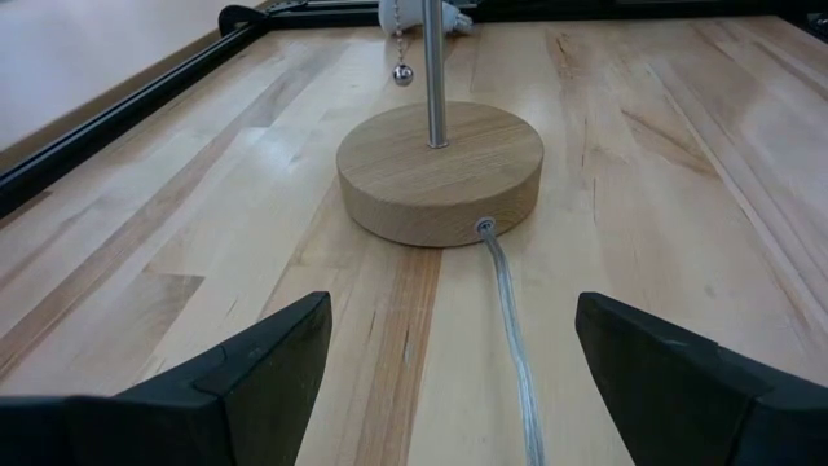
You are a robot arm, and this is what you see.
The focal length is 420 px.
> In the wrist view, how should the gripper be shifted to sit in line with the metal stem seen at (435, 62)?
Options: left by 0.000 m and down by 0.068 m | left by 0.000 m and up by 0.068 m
left by 0.000 m and up by 0.068 m
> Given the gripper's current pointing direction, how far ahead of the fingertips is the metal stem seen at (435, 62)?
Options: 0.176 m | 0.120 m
0.176 m
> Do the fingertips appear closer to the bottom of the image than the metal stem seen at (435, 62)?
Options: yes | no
yes
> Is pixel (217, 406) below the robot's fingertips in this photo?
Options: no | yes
yes
